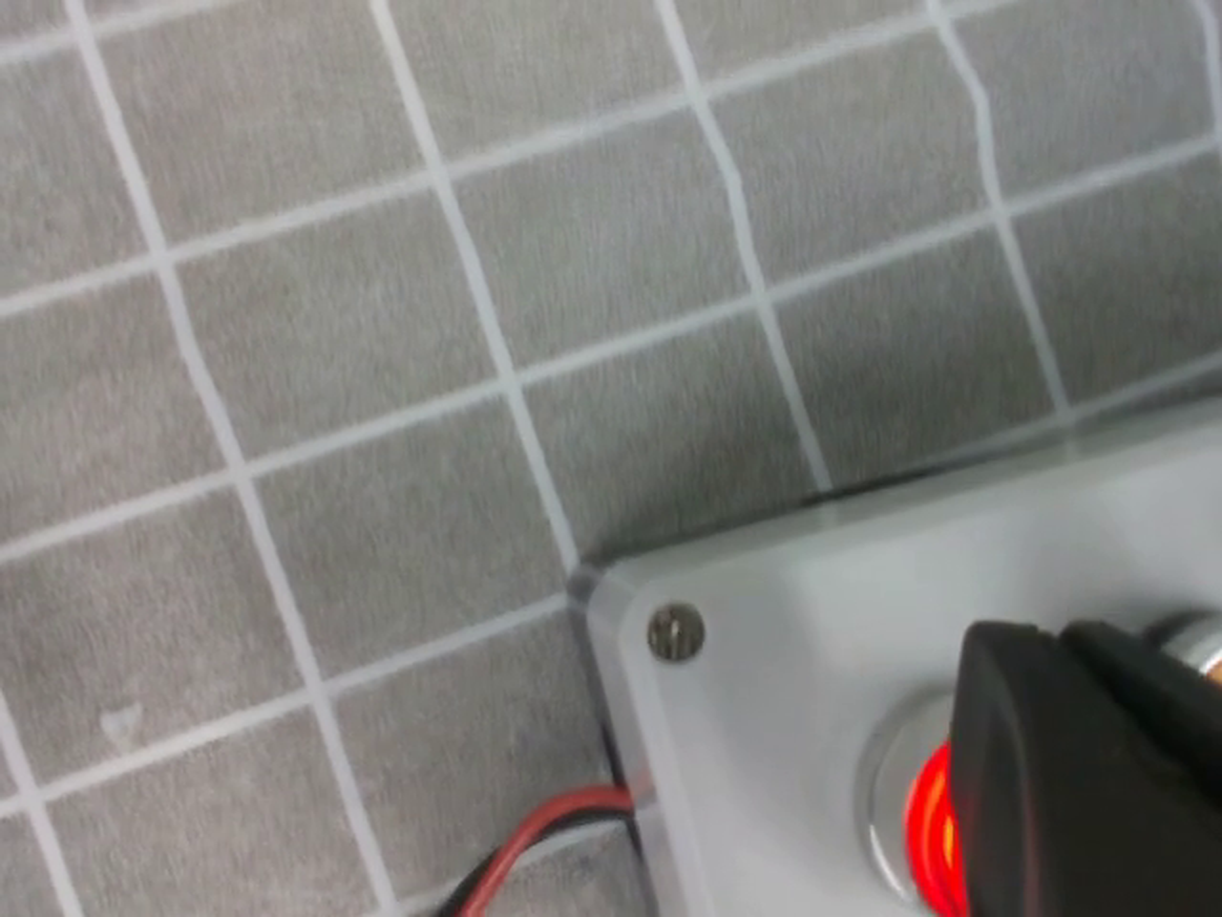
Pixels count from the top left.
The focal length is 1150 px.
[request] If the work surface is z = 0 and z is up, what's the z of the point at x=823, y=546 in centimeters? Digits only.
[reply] 6.5
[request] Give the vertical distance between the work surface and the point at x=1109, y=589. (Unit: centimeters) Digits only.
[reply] 6.6
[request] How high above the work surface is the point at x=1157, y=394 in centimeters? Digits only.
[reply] 0.0
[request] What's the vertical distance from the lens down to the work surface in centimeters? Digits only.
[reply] 20.0
